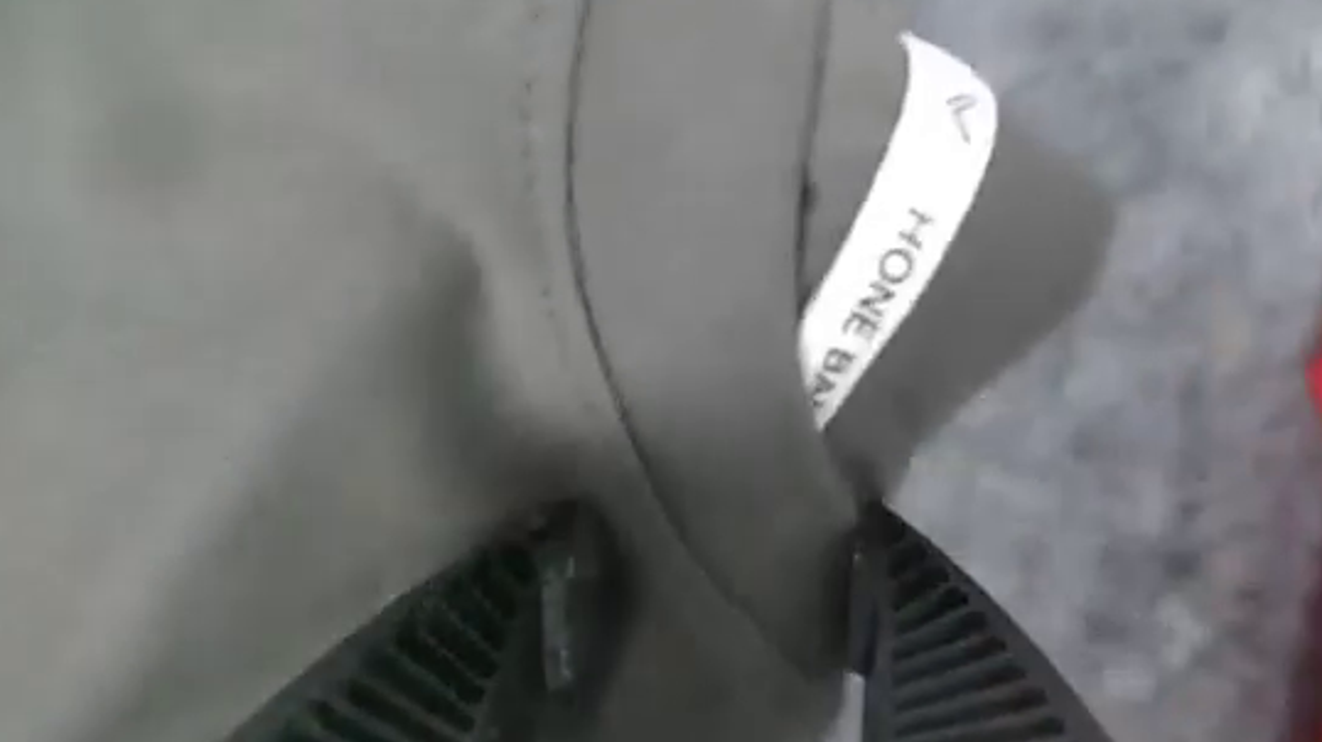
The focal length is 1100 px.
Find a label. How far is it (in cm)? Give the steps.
Pixel: (890, 239)
Endpoints: (834, 415), (959, 61)
Apparent size = √((959 − 834)² + (415 − 61)²) = 375 px
Real size ≈ 4.1 cm
Distance from the camera = focal length × real size / apparent size = 1100 × 4.1 / 375 = 12.0 cm
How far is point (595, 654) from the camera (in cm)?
12.3
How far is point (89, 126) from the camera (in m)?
0.112
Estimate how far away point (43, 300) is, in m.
0.114
